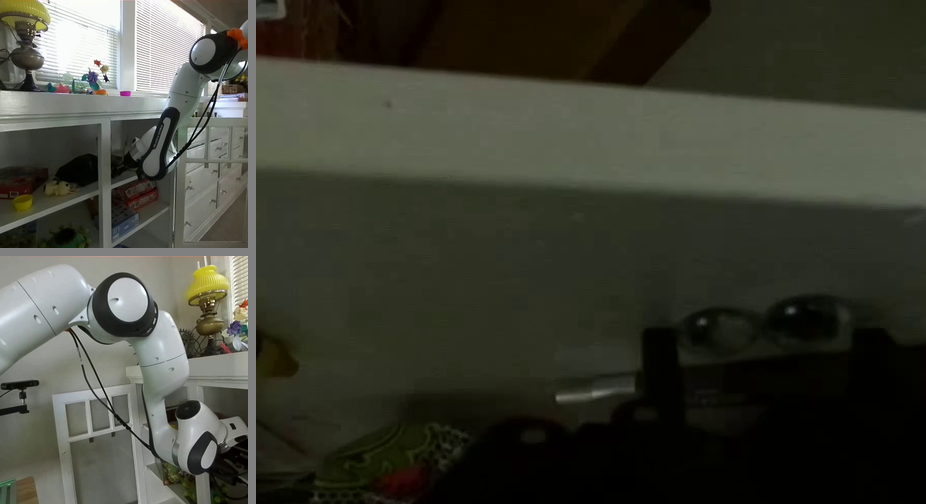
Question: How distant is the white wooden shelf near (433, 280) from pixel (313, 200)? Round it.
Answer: ~3 cm

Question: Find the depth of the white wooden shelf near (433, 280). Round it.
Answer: ~15 cm

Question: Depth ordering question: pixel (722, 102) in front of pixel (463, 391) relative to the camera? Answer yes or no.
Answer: yes

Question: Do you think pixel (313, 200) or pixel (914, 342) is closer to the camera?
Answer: pixel (313, 200)

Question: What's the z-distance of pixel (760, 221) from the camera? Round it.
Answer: ~13 cm

